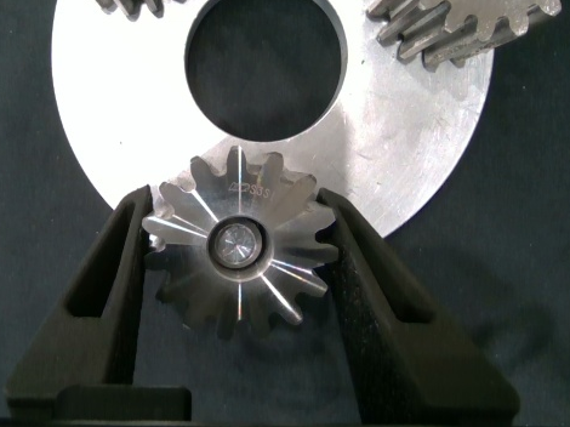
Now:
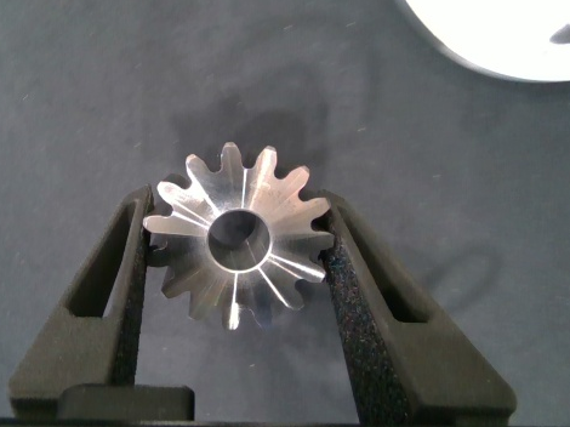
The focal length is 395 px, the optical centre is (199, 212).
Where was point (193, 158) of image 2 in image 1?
moved
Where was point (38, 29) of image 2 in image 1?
out of view
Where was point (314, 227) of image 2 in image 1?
on the gripper
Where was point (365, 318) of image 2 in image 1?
on the gripper
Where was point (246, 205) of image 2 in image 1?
moved
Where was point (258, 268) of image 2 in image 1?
moved
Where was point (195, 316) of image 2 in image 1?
moved
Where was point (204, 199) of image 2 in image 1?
moved
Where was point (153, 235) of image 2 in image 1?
on the gripper
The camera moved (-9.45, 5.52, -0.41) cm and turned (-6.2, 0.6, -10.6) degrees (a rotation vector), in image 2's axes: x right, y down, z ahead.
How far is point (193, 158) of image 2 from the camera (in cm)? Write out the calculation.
Same point in image 1: it moved, so can't triangulate
Estimated depth ≈ 10.2 cm
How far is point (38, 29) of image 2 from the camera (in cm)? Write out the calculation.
Same point in image 1: out of view, so can't triangulate
Estimated depth ≈ 15.6 cm
